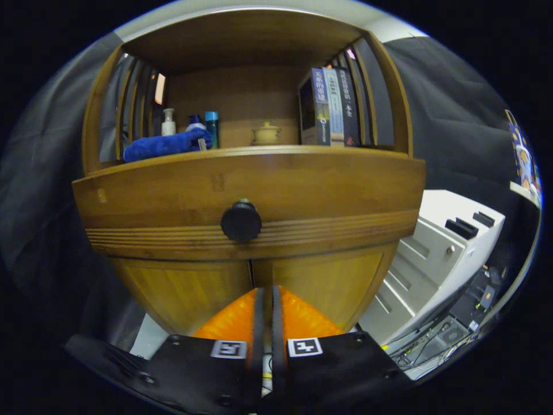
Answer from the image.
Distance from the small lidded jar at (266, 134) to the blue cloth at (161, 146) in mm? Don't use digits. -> Three hundred twelve millimetres.
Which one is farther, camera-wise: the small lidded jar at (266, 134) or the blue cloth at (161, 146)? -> The small lidded jar.
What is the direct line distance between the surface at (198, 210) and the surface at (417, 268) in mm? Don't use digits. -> Five hundred ninety-seven millimetres.
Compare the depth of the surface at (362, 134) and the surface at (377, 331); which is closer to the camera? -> The surface at (362, 134).
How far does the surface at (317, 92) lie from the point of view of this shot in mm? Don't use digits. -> Three hundred eighty-six millimetres.
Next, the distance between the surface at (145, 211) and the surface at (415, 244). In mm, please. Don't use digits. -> Six hundred fourteen millimetres.
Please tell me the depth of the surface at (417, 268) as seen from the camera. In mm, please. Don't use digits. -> Four hundred twenty millimetres.
